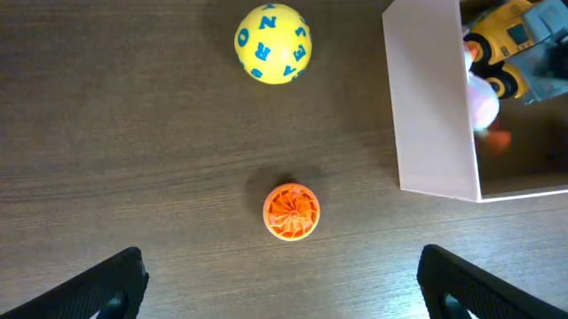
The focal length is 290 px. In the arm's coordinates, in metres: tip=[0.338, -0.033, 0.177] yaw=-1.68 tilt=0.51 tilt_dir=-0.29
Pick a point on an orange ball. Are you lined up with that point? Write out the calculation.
Orange ball: pixel (292, 211)
Where the gripper would land: (265, 206)
Error right in the image ≈ 0.024 m
Error up in the image ≈ -0.003 m
Image right, in the arm's axes = (cos(yaw), sin(yaw)) = (cos(-1.68), sin(-1.68)) = (-0.109, -0.994)
Image up, in the arm's axes = (-sin(yaw), cos(yaw)) = (0.994, -0.109)
Move = error right × image right + error up × image up = 0.024 × (-0.109, -0.994) + (-0.003) × (0.994, -0.109) = (-0.006, -0.024) m
New position = tip + move = (0.338, -0.033) + (-0.006, -0.024) = (0.332, -0.057) m
Distance to move = √((-0.006)² + (-0.024)²) = 0.025 m
Lined up (within 0.02 m)? 0.025 ≥ 0.02, so no
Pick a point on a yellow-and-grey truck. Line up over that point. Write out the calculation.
Yellow-and-grey truck: pixel (510, 36)
Where the gripper would land: (265, 206)
Error right in the image ≈ 0.219 m
Error up in the image ≈ 0.157 m
Image right, in the arm's axes = (cos(yaw), sin(yaw)) = (cos(-1.68), sin(-1.68)) = (-0.109, -0.994)
Image up, in the arm's axes = (-sin(yaw), cos(yaw)) = (0.994, -0.109)
Move = error right × image right + error up × image up = 0.219 × (-0.109, -0.994) + 0.157 × (0.994, -0.109) = (0.132, -0.235) m
New position = tip + move = (0.338, -0.033) + (0.132, -0.235) = (0.470, -0.268) m
Distance to move = √(0.132² + (-0.235)²) = 0.270 m
Lined up already (within 0.02 m)? 0.270 ≥ 0.02, so no
